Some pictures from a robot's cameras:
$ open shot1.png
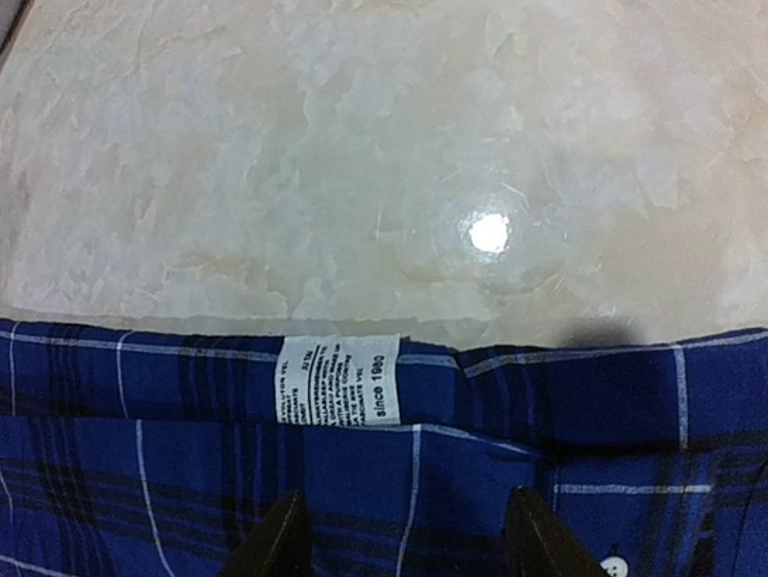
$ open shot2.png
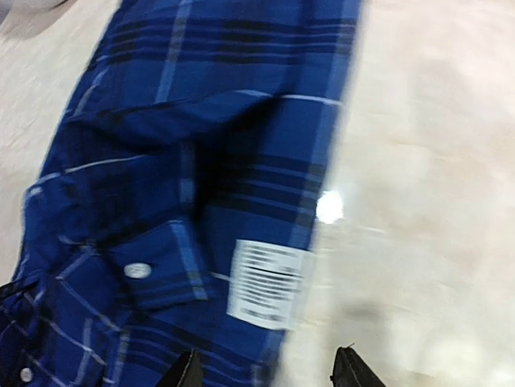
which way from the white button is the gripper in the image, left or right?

right

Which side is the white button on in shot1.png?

right

